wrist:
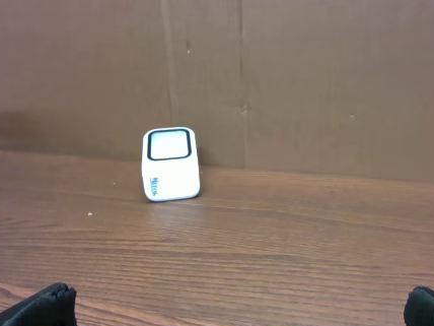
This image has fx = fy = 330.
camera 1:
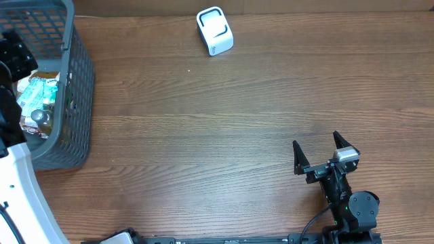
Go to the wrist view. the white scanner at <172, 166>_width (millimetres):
91
